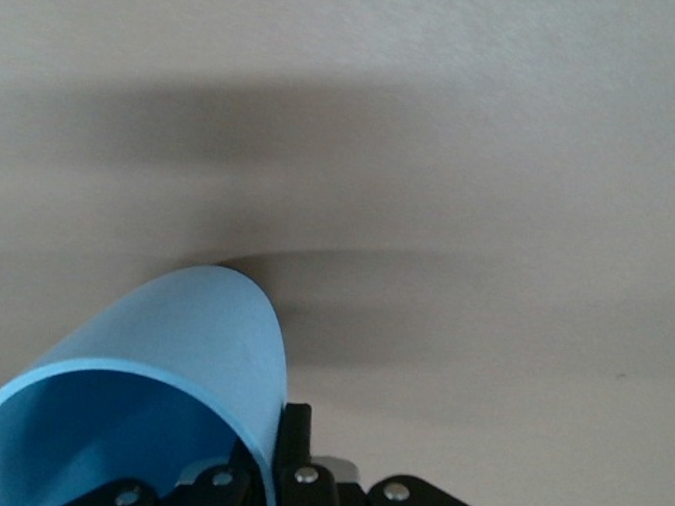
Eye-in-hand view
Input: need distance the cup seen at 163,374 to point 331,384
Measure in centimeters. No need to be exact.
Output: 13
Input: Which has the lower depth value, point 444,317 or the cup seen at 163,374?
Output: cup seen at 163,374
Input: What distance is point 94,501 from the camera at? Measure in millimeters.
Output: 108
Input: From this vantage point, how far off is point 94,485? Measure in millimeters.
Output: 166
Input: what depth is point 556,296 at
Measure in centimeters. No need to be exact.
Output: 22
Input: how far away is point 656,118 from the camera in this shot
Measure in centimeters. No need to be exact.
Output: 20
